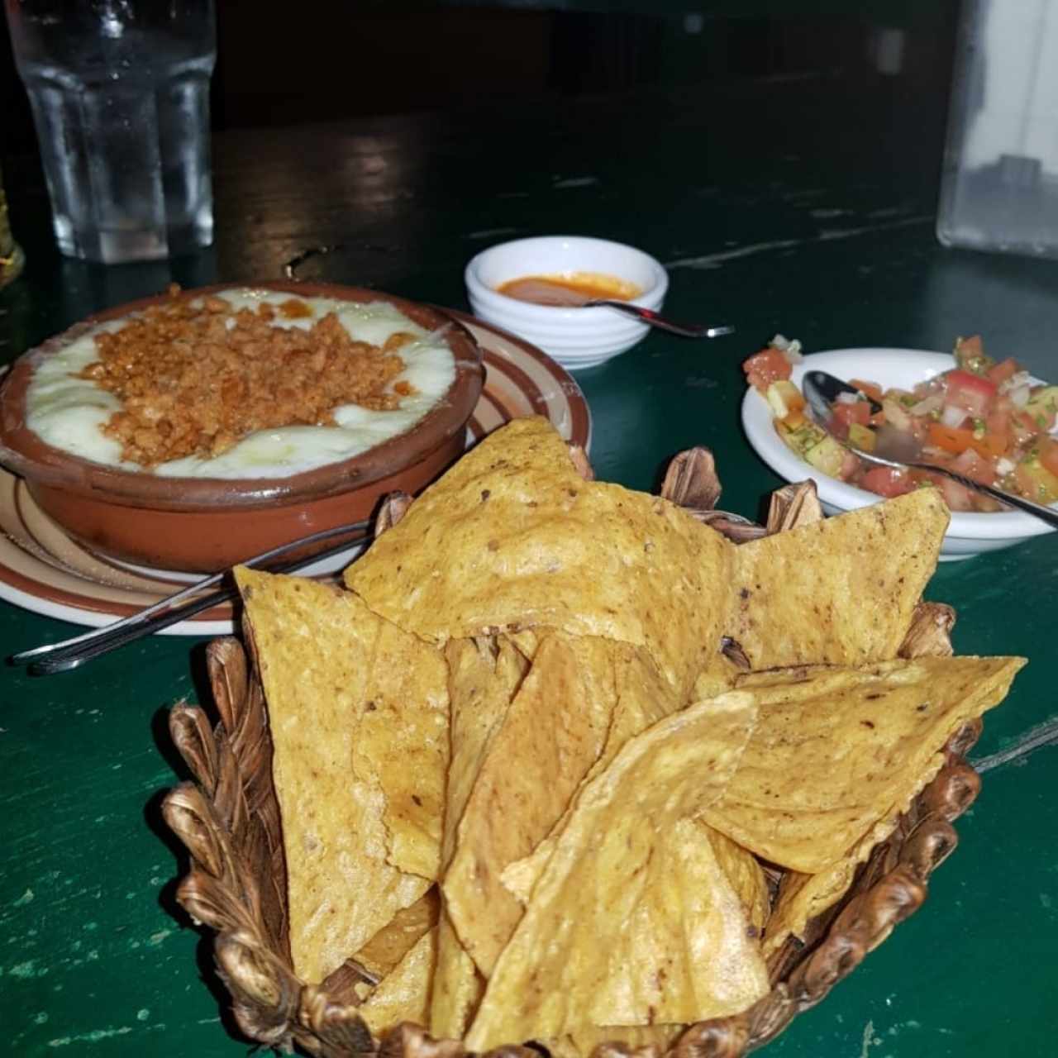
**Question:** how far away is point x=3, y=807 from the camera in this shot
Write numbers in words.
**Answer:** Fifty centimetres

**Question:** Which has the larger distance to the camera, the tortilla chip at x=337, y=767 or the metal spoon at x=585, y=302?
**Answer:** The metal spoon

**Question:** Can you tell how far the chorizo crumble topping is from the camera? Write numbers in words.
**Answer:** Fifty-seven centimetres

